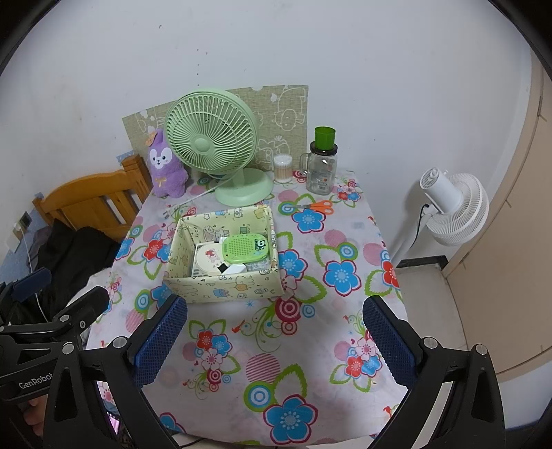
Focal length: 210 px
<question>The point at <292, 315> — depth? Round it. Tell me briefly.</question>
<answer>Roughly 15 inches.</answer>
<question>The point at <391, 220> — depth? Round it. Tell me briefly.</question>
<answer>Roughly 34 inches.</answer>
<question>The point at <320, 165> — depth? Round it. Tell me briefly.</question>
<answer>Roughly 20 inches.</answer>
<question>The point at <115, 251> — depth? Round it. Tell me briefly.</question>
<answer>Roughly 33 inches.</answer>
<question>The point at <192, 399> — depth? Round it. Tell me briefly.</question>
<answer>Roughly 11 inches.</answer>
